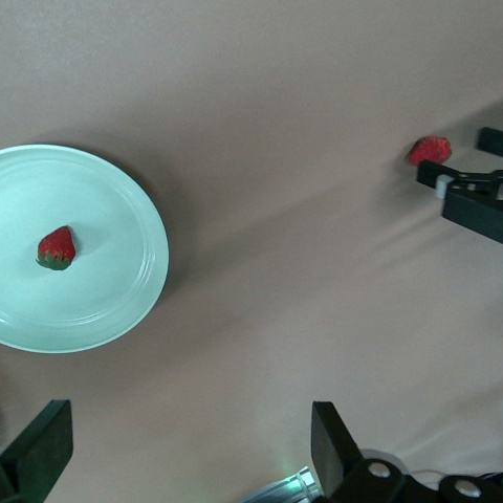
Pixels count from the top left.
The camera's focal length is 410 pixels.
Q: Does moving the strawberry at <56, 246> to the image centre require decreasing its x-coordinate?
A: no
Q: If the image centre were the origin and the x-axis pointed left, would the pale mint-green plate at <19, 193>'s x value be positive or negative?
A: positive
